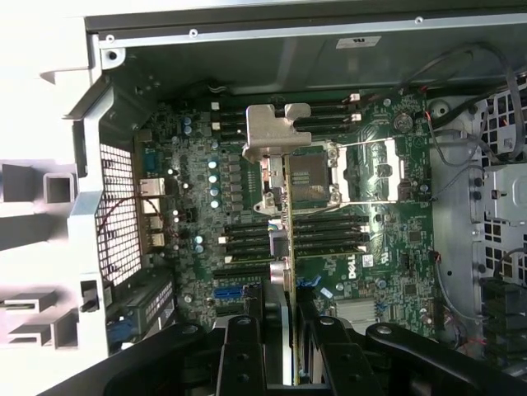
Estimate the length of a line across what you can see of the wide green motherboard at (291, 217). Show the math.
Actual size ≈ 28.1 cm
Edges: (170, 224), (431, 211)
Apparent size = √((431 - 170)² + (224 - 211)²) = 261 px
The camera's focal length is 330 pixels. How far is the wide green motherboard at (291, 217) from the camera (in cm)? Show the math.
Depth = focal length · actual size / apparent size = 330 · 28.1 / 261 = 35.5 cm
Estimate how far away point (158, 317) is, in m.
0.286
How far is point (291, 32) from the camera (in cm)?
19.6
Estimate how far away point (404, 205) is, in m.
0.351
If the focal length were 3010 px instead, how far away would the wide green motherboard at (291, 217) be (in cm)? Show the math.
Depth = focal length · actual size / apparent size = 3010 · 28.1 / 261 = 324.1 cm
